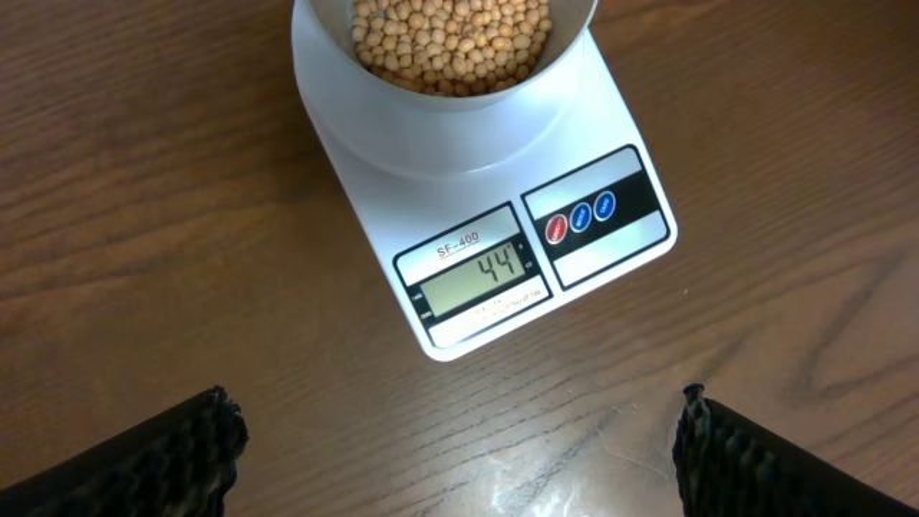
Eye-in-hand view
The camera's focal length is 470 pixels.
Query: Would the tool's pointing direction hit within 3 cm of the red round button @ (556,227)?
A. No
B. Yes
Result: A
Query: Is the display @ (483,273) located on the left relative to the gripper in this image?
A. Yes
B. No
Result: B
Query: How far must the jaws travel forward to reach the level of the display @ (483,273)?
A. 14.2 cm
B. 27.9 cm
Result: A
Query: Is the scale @ (506,193) inside 20 cm of the manipulator's finger tips?
A. No
B. Yes
Result: B
Query: how far forward along the gripper's axis is the red round button @ (556,227) relative to the finger tips
A. 22.1 cm
B. 15.5 cm
C. 10.9 cm
D. 31.4 cm
Result: B
